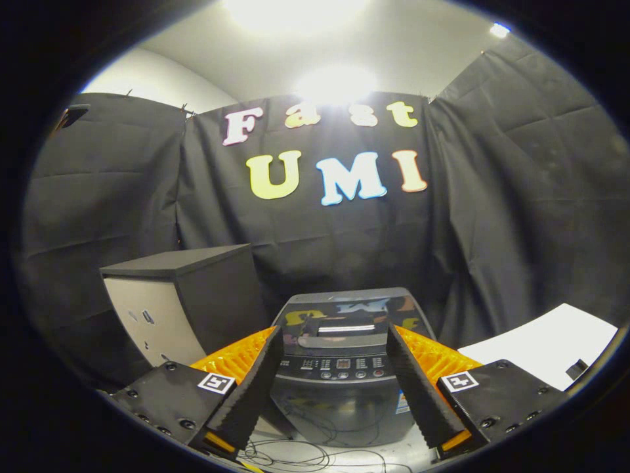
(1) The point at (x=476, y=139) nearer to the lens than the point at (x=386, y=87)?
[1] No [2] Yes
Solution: 2
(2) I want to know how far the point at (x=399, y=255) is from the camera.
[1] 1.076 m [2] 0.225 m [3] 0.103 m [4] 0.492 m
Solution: 1
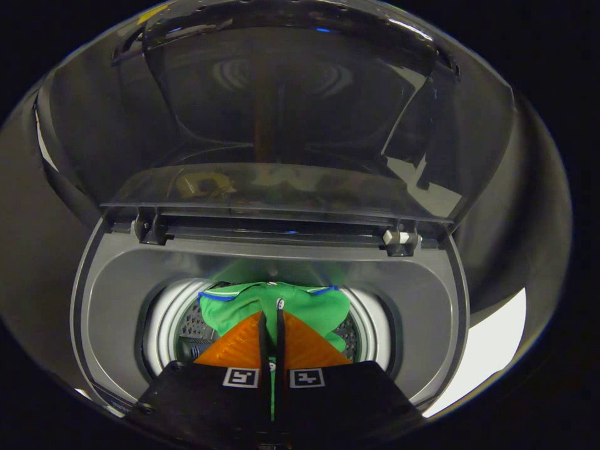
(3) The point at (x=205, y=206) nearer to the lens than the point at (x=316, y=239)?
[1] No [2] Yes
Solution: 2
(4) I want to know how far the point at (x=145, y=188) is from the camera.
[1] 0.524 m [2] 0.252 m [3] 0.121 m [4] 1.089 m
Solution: 3
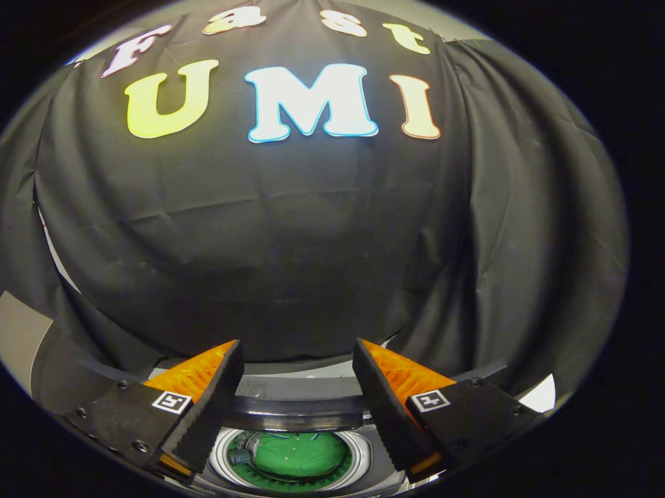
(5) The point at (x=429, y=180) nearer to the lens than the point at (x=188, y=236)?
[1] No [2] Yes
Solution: 1
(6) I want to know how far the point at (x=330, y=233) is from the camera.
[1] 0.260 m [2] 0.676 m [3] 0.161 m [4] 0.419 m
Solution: 2
